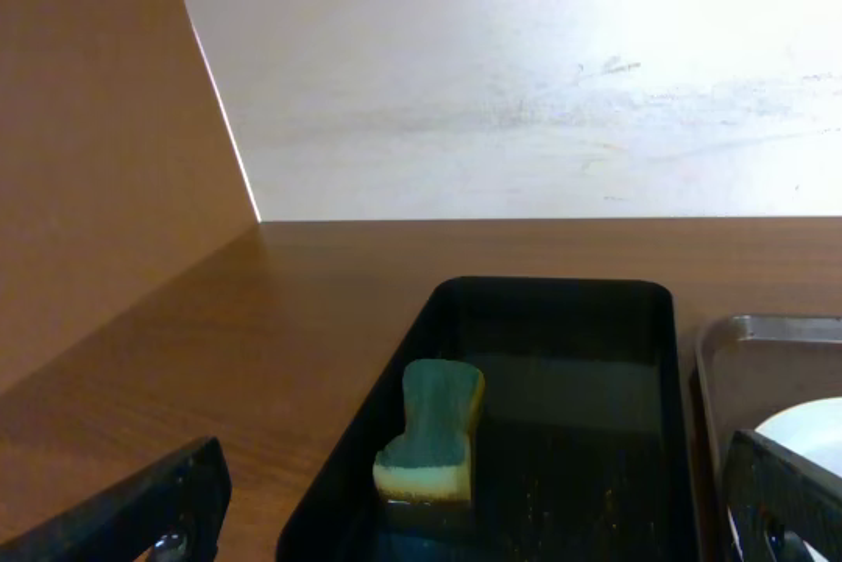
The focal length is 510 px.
Relative to the gripper, the narrow black tray seen at (583, 498) is on the right.
The gap between the jaw tips and the sponge seen at (421, 470) is about 196 millimeters.
Measured from the camera, the narrow black tray seen at (583, 498) is 283 millimeters away.
According to the wrist camera, the narrow black tray seen at (583, 498) sits relative to the claw's center line at 161 millimeters down.
